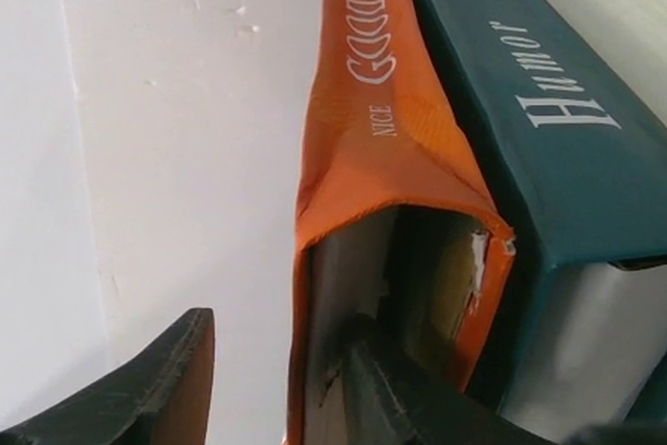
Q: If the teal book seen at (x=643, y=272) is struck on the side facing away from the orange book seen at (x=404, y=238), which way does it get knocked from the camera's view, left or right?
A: left
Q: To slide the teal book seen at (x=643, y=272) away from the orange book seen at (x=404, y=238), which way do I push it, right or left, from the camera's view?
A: right
